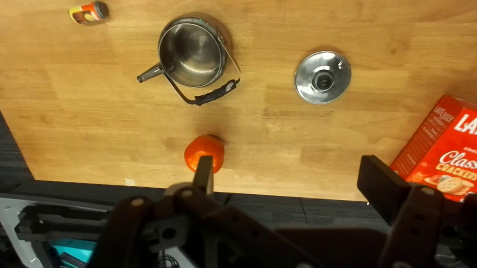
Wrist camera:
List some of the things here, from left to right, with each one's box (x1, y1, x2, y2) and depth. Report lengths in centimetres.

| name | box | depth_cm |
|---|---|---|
| teal plastic object | [50, 239, 96, 268] | 128.7 |
| silver metal kettle | [137, 13, 241, 106] | 48.4 |
| orange tomato | [184, 135, 225, 173] | 51.9 |
| silver metal lid | [295, 51, 351, 104] | 47.3 |
| red cracker box | [391, 95, 477, 201] | 45.3 |

